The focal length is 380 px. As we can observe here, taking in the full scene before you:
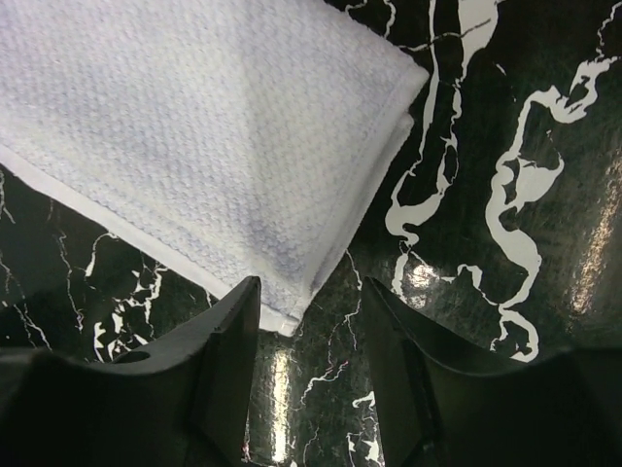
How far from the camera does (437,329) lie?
9.4 cm

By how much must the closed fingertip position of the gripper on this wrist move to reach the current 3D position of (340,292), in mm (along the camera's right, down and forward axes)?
(14, 7, 35)

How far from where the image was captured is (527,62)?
0.13m

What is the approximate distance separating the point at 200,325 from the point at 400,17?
0.12m

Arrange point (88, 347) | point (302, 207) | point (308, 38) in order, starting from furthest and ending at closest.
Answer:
point (88, 347) → point (302, 207) → point (308, 38)

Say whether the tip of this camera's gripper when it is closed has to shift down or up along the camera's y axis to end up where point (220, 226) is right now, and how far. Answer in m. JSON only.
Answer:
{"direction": "up", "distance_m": 0.024}

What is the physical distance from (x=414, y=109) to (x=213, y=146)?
0.265 feet

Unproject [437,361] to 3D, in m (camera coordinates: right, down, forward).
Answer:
(0.023, 0.023, 0.069)

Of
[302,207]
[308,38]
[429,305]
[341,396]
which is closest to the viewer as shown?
[308,38]

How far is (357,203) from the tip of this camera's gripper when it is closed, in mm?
38

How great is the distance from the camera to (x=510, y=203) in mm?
149

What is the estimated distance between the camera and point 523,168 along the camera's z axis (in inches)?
5.67

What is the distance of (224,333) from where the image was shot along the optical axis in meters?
0.09

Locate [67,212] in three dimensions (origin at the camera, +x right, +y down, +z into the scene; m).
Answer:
(-0.140, -0.014, 0.213)

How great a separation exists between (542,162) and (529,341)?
0.08m

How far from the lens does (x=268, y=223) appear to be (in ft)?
0.52

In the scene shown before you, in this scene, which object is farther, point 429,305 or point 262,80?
point 429,305

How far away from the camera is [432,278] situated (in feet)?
0.56

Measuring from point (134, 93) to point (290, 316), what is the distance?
0.12 m

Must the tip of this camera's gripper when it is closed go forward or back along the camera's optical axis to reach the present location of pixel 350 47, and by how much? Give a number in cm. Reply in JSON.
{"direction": "back", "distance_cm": 1.8}

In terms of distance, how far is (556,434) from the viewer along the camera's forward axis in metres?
0.04

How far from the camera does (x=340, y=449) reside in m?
0.22

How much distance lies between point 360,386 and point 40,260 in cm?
20.7

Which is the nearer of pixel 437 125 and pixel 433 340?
pixel 433 340

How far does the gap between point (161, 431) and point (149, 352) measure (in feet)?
0.08

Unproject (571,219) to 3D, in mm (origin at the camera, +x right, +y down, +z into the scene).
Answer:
(99, -7, 145)

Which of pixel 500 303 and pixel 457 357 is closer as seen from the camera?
pixel 457 357
